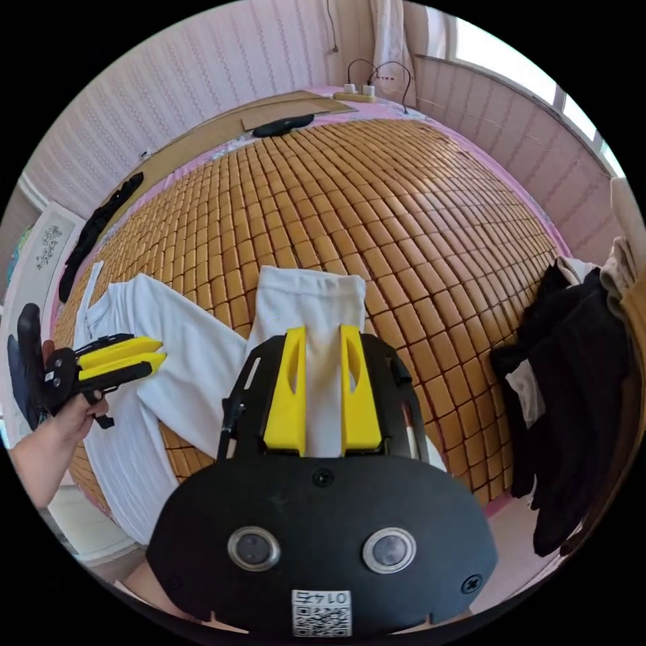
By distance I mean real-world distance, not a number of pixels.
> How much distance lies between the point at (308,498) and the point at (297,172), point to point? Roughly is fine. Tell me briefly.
They're about 14 inches apart.
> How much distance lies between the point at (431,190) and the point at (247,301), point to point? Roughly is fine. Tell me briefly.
They're about 12 inches apart.
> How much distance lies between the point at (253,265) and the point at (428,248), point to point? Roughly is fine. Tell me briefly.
They're about 8 inches apart.
